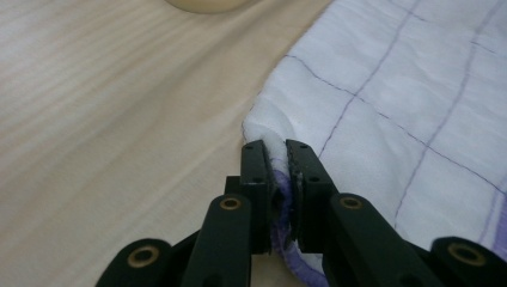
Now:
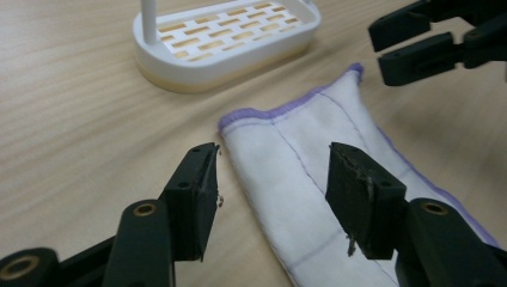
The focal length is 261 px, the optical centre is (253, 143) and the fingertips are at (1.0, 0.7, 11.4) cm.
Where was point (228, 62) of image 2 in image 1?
out of view
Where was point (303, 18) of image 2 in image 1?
out of view
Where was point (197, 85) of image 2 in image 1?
[227, 2]
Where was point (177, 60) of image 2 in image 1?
out of view
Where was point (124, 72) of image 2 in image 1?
[151, 2]
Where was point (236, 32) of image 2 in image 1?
out of view
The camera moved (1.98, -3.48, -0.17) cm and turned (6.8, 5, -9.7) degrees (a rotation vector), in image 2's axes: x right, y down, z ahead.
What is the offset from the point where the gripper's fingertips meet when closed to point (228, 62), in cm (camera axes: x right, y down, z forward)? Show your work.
In image 1: out of view, so can't triangulate
Depth ≈ 17.5 cm
Right of the camera = (x - centre x) × depth / focal length = (228 - 253) × 17.5 / 261 = -1.7 cm
Down from the camera = (y - centre y) × depth / focal length = (62 - 143) × 17.5 / 261 = -5.4 cm
Offset = (right, down, depth) - fingertips = (-1.7, -5.4, 17.5) - (1.0, 0.7, 11.4) = (-2.7, -6.1, 6.1) cm
Would closing now pinch that exact spot? no
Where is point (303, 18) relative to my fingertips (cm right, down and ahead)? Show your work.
In image 1: out of view, so can't triangulate
Depth ≈ 24.3 cm
Right of the camera ≈ 4.6 cm
Down from the camera ≈ -11.8 cm
Offset = (right, down, depth) - fingertips = (4.6, -11.8, 24.3) - (1.0, 0.7, 11.4) = (3.6, -12.5, 12.9) cm
Would closing now pinch that exact spot? no
